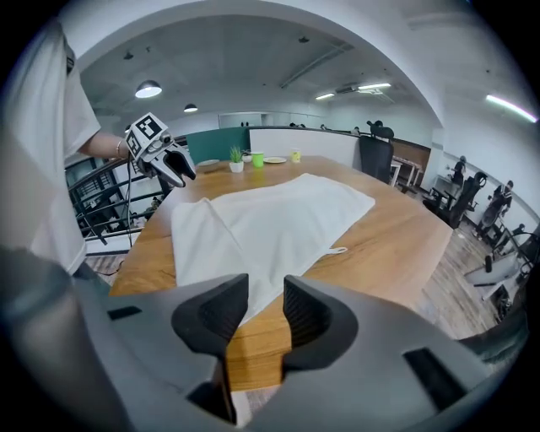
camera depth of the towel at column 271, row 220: 276 millimeters
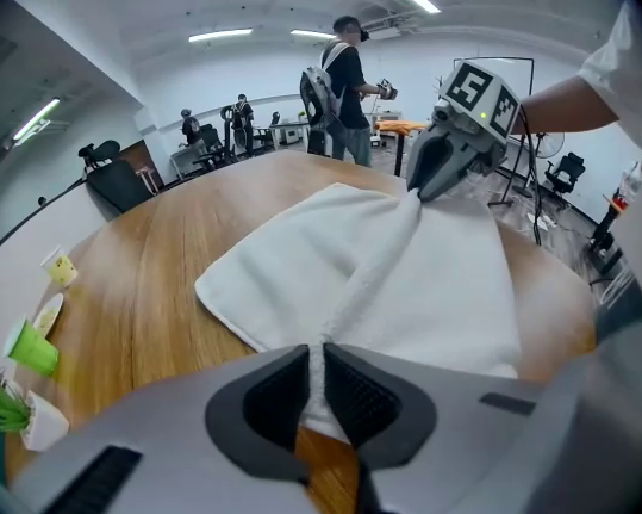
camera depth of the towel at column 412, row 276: 158 millimeters
